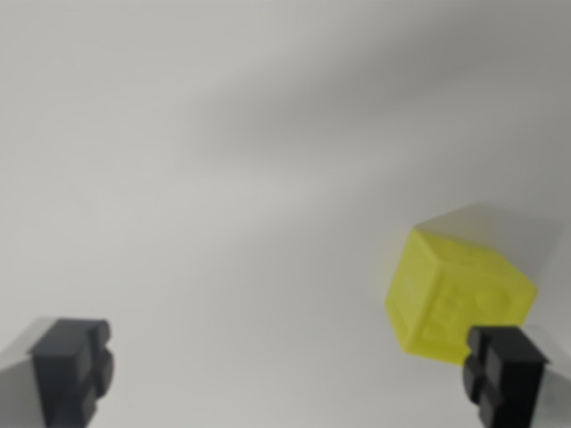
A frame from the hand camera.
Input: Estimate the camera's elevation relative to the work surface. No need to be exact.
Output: approx. 10 in
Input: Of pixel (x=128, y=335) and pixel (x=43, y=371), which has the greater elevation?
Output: pixel (x=43, y=371)
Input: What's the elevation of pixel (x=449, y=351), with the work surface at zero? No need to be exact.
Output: approx. 2 in
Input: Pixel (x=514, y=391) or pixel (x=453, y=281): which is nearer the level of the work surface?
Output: pixel (x=453, y=281)
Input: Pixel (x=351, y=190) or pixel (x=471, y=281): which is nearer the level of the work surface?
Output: pixel (x=351, y=190)
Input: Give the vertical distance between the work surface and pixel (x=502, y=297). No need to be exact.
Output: approx. 2 in
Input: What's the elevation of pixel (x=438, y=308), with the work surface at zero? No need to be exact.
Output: approx. 2 in
